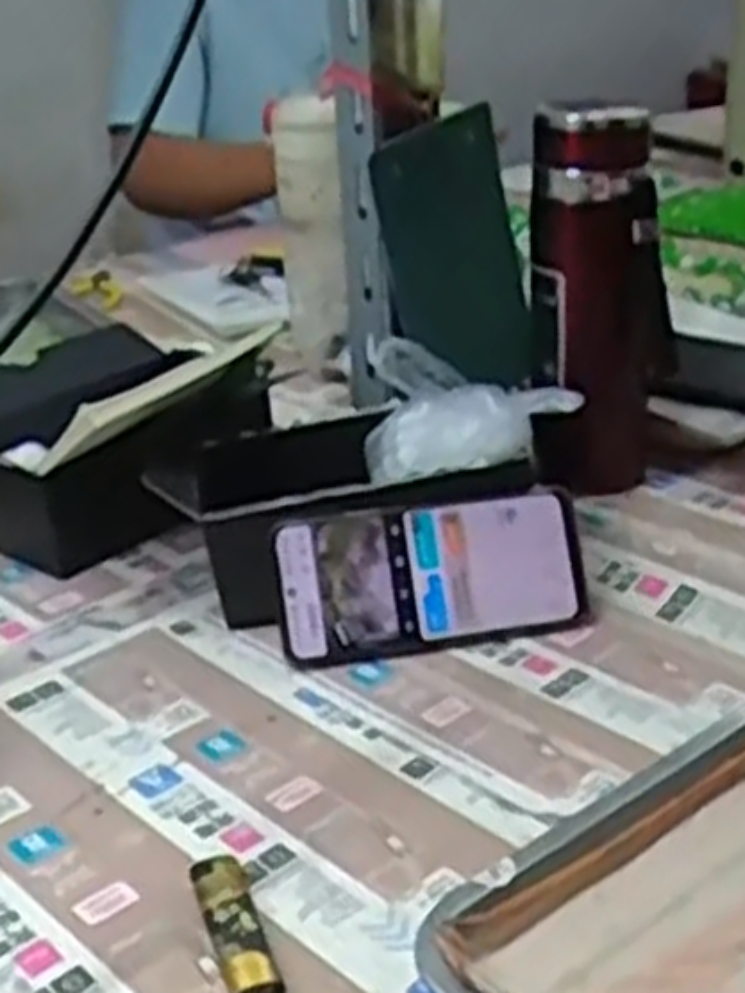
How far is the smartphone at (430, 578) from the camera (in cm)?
72.7
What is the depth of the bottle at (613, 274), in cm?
79.3
